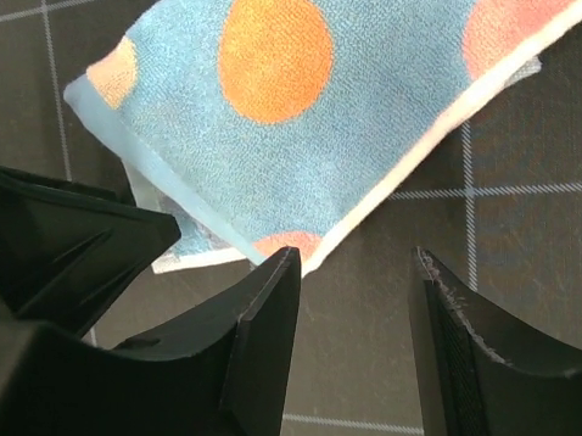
* **the towel near [287, 85] left or right of hand:** Left.
* **the towel near [287, 85] depth along approach from the gripper tips:** 6.9 centimetres.
